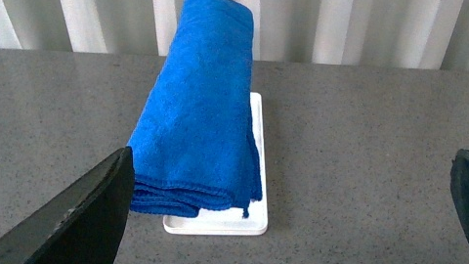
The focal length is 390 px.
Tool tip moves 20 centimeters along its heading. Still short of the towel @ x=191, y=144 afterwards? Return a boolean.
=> False
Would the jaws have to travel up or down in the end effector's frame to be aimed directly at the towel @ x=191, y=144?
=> Down
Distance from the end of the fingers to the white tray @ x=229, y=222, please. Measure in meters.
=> 0.33 meters
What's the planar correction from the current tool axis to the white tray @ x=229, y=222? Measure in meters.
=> Left: 0.03 meters and down: 0.26 meters
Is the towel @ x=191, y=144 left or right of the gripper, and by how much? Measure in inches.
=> Left: 2 inches
